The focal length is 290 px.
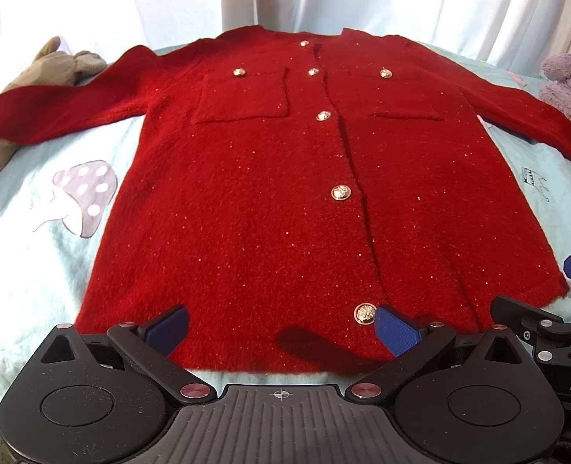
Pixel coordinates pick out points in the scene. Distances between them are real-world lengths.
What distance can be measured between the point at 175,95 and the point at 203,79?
0.05 metres

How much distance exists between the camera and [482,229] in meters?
0.24

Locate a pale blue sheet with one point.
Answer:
(28,260)

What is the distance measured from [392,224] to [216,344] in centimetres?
17.1

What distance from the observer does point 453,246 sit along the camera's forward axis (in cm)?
22.4

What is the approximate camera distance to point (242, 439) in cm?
4.6

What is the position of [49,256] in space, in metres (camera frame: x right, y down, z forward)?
(-0.246, 0.024, 0.228)

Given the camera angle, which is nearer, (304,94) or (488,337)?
(488,337)

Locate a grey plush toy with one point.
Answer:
(43, 70)

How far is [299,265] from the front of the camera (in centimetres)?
22.1

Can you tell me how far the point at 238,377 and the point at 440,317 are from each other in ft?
0.49

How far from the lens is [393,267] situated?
21.5 cm

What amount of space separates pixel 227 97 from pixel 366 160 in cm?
19.5

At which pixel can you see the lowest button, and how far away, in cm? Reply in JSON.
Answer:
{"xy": [365, 313], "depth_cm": 19.6}

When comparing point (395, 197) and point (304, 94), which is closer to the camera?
point (395, 197)

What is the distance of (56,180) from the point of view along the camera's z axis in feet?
0.96

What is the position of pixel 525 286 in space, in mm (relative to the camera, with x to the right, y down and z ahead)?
(232, 51, 206)

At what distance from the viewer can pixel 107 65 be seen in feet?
1.50

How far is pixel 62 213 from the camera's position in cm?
26.1

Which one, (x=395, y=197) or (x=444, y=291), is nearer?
(x=444, y=291)

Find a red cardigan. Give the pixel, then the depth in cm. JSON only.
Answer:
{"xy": [280, 198], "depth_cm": 25.5}
